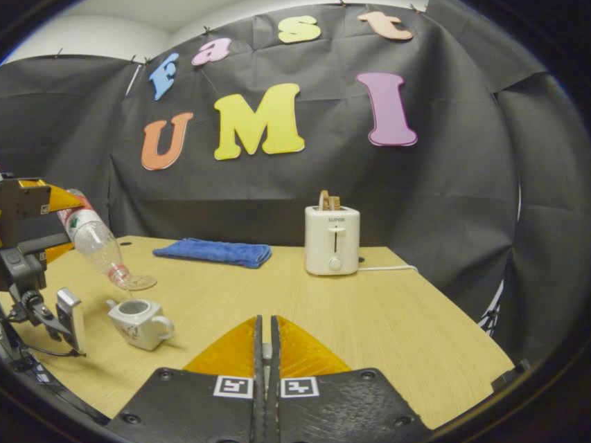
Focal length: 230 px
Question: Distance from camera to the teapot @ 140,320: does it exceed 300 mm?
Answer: no

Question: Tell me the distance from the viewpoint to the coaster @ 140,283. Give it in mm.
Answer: 382

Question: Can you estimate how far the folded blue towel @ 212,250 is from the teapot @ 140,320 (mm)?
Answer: 442

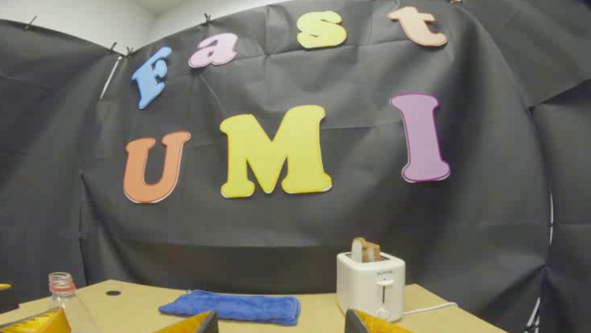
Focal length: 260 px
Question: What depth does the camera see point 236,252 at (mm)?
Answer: 727

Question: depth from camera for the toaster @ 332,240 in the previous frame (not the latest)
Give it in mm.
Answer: 480

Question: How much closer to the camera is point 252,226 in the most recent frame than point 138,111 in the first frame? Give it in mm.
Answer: 132

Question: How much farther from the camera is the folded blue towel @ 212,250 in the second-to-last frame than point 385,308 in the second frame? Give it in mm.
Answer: 180

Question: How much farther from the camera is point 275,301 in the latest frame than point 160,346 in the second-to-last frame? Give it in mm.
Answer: 381

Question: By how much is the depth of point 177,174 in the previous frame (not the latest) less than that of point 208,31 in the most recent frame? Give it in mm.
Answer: 245

